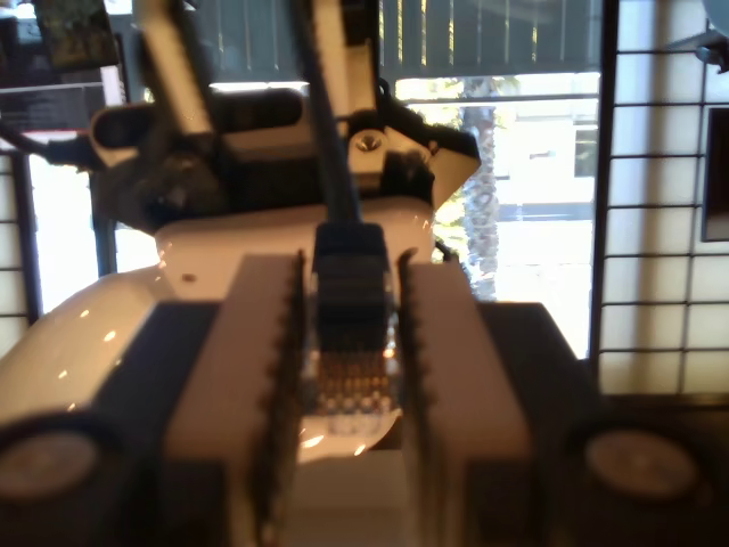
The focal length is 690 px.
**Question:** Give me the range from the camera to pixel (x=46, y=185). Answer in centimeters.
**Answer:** The depth is 248.1 centimeters.

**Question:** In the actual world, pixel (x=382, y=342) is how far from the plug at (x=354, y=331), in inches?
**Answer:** 0.2 inches or so.

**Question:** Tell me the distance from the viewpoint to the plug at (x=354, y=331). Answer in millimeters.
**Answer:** Approximately 103 millimeters.

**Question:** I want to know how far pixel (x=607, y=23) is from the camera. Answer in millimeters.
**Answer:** It's 2063 millimeters away.

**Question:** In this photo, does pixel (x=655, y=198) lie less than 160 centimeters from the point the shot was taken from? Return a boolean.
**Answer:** false

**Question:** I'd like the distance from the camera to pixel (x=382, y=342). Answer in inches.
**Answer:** Looks like 4.0 inches.

